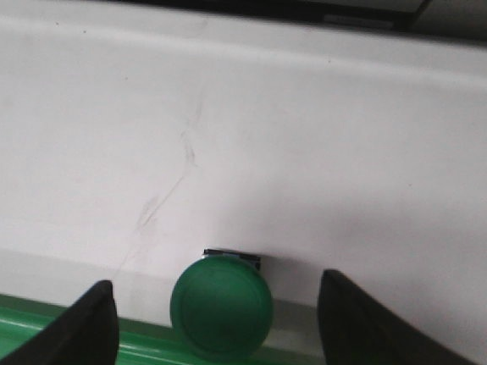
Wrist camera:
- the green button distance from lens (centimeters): 16
